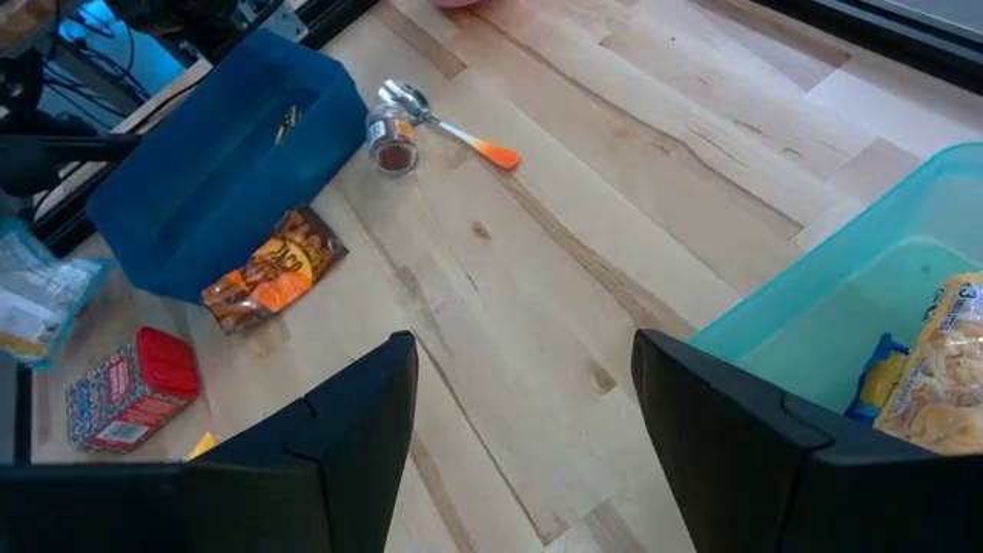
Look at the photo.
Imagine arms parked at each side of the frame. Which arm, right or left, would need to stretch more to reach the yellow packet at (x=939, y=369)?
=> Left.
If the photo were flipped vertically, which side would the yellow packet at (x=939, y=369) be on, right or left?
=> Right.
